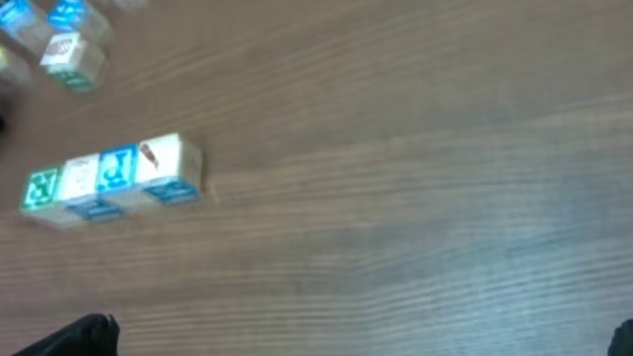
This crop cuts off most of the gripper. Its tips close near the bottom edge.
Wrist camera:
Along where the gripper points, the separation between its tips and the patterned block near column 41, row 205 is 0.208 m.
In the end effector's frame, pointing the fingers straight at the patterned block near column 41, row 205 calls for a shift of 0.226 m to the left and 0.086 m down.
